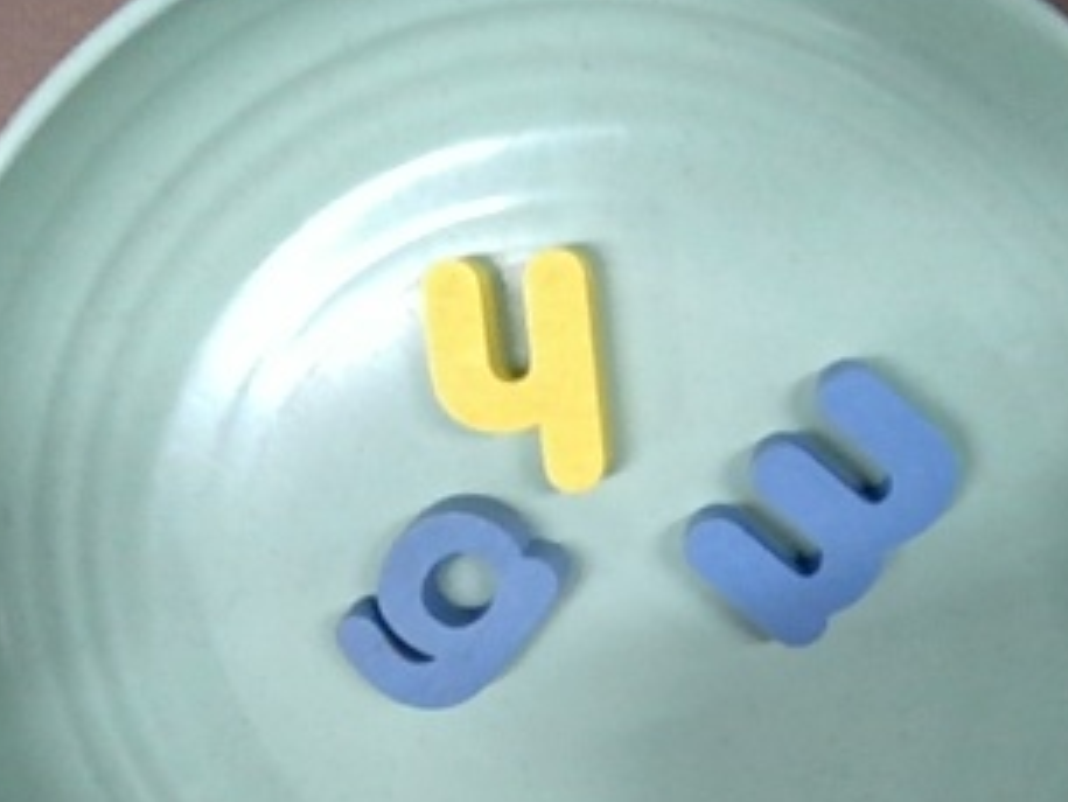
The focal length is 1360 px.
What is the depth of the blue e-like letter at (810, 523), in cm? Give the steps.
Actual span ≈ 3.7 cm
Opposite edges: (735, 607), (916, 407)
Span in the image = √((916 − 735)² + (607 − 407)²) = 270 px
Depth = focal length × actual span ÷ span in the image = 1360 × 3.7 ÷ 270 = 18.6 cm
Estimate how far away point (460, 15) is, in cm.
17.5
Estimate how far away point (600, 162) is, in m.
0.185
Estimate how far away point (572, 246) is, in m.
0.189
